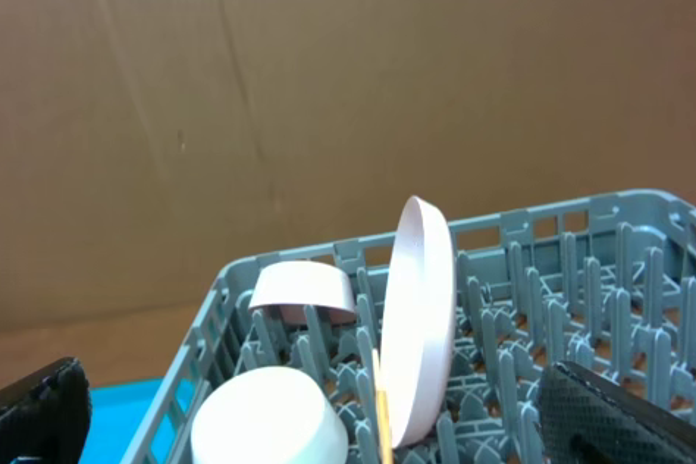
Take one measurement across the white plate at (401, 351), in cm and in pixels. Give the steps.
Physical span ≈ 15.8 cm
Edge pixels: (408, 443), (429, 204)
Apparent span = √((429 - 408)² + (443 - 204)²) = 240 px
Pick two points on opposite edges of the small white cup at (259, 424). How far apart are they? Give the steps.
Physical span ≈ 10.8 cm
Edge pixels: (193, 424), (341, 424)
Apparent span = 341 - 193 = 148 px
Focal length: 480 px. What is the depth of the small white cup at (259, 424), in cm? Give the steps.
Distance from the camera = focal length · physical span / apparent span = 480 · 10.8 / 148 = 35.0 cm
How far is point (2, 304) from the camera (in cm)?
77.4
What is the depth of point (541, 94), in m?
0.568
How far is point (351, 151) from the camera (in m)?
0.618
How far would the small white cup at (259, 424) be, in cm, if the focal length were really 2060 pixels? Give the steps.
Distance from the camera = focal length · physical span / apparent span = 2060 · 10.8 / 148 = 150.3 cm
